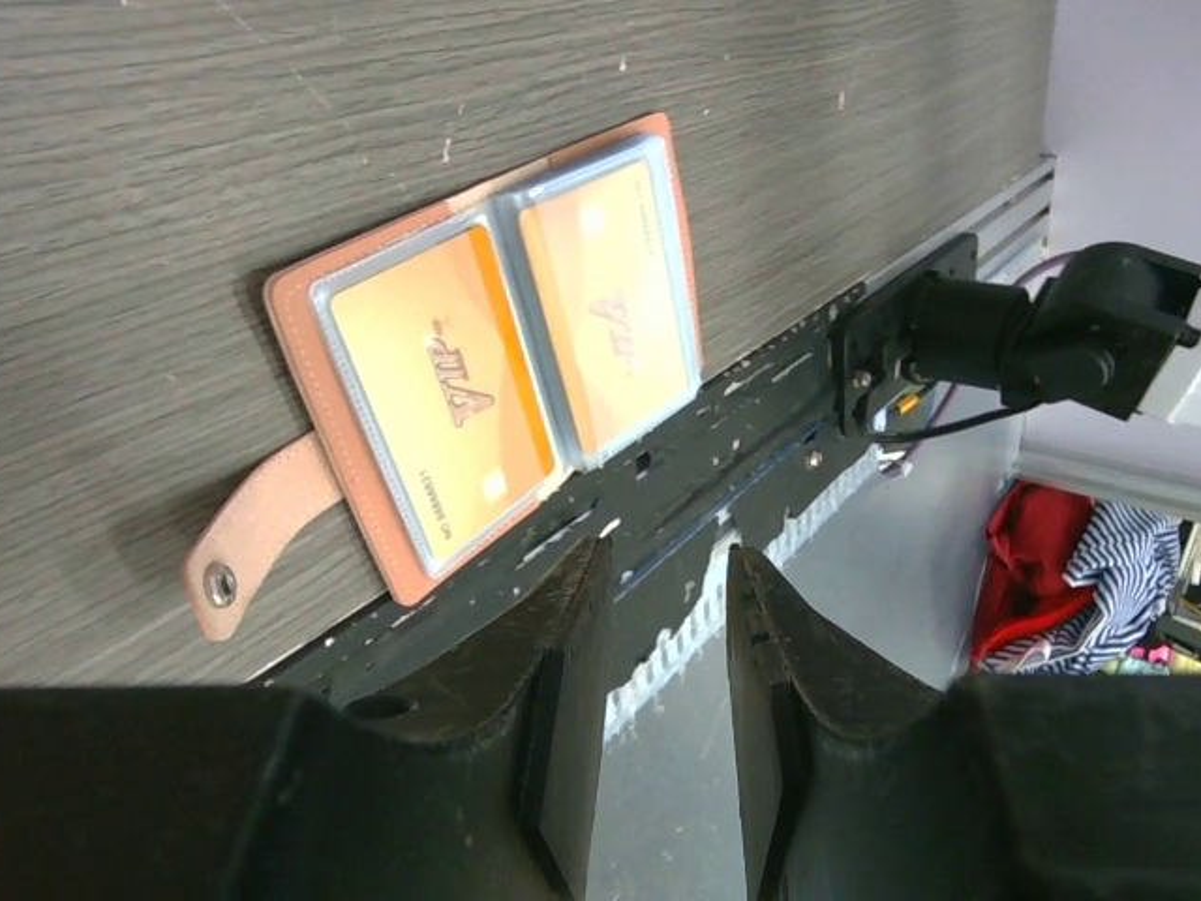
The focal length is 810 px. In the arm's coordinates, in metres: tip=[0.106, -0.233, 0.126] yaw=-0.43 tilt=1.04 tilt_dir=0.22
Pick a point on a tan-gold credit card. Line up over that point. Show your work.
Tan-gold credit card: at (417, 318)
Where the gripper would land: (335, 448)
Gap right in the image ≈ 0.027 m
Gap up in the image ≈ 0.030 m
Image right, in the arm's axes = (cos(yaw), sin(yaw)) = (cos(-0.43), sin(-0.43)) = (0.909, -0.417)
Image up, in the arm's axes = (-sin(yaw), cos(yaw)) = (0.417, 0.909)
Move = gap right × image right + gap up × image up = 0.027 × (0.909, -0.417) + 0.030 × (0.417, 0.909) = (0.037, 0.016) m
Goal = tip + move = (0.106, -0.233) + (0.037, 0.016) = (0.143, -0.217) m
Length of the move = √(0.037² + 0.016²) = 0.040 m
Lined up before the move (within 0.02 m)? 0.040 ≥ 0.02, so no
